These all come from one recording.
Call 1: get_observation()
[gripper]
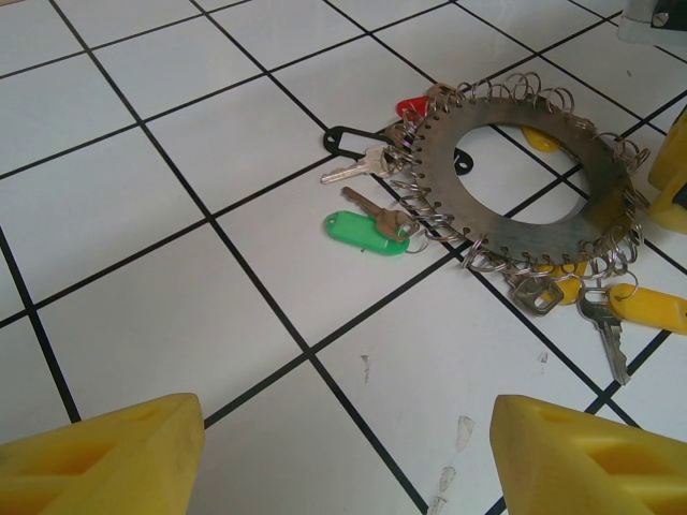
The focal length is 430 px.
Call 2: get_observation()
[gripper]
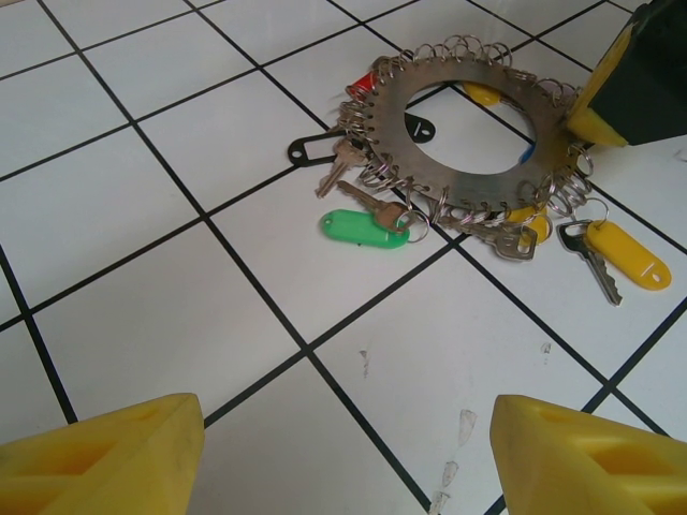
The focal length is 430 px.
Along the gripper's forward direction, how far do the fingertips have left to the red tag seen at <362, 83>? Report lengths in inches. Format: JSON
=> {"estimate_in": 10.2}
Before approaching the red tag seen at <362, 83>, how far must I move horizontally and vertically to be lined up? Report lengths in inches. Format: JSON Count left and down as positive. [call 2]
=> {"left_in": -0.5, "down_in": -2.0}
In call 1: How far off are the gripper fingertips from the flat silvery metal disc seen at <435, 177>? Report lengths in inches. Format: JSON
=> {"estimate_in": 7.8}
